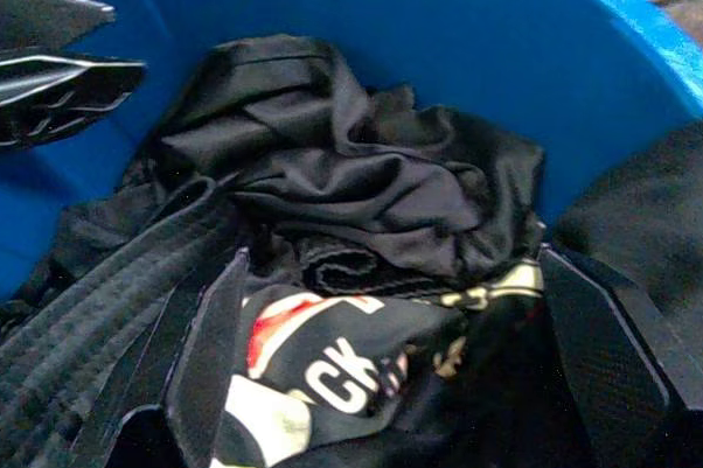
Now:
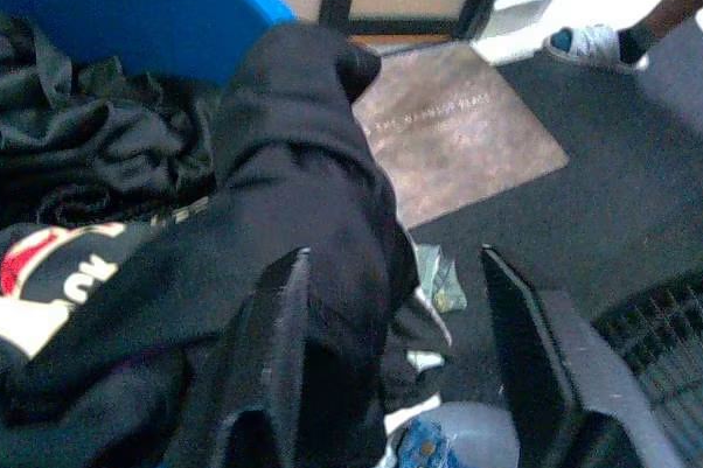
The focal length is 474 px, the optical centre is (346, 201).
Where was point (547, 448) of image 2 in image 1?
on the gripper
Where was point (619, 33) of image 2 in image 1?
out of view
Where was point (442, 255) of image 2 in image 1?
hidden
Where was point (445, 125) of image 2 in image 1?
hidden
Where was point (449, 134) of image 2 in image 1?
out of view
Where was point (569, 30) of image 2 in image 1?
out of view
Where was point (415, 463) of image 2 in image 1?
out of view
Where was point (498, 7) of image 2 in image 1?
out of view
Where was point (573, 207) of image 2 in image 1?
out of view
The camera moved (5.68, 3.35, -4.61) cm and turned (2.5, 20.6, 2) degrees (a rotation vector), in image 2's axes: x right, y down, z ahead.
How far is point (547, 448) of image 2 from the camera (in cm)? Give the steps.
Match in image 1: it moves with the camera, so can't triangulate
Estimated depth ≈ 7.2 cm
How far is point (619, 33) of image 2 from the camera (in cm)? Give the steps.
Match in image 1: out of view, so can't triangulate
Estimated depth ≈ 105.9 cm
